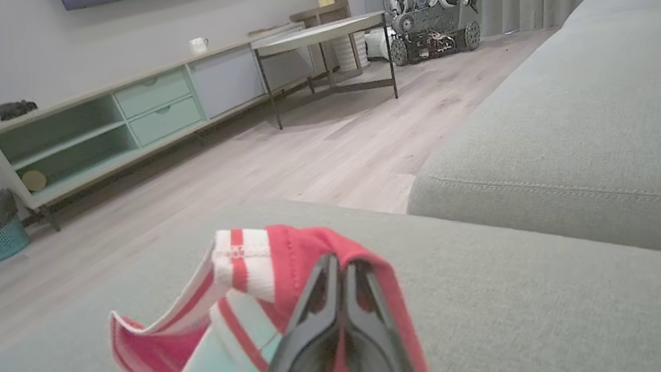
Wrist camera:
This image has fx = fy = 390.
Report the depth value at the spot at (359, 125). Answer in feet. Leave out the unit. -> 6.8
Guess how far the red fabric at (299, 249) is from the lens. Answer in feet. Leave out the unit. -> 0.4
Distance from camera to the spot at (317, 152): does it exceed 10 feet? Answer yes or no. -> No.
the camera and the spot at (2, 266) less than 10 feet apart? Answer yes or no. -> Yes.
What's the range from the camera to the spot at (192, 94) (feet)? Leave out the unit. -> 7.5
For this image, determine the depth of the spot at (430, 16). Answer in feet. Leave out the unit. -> 10.5
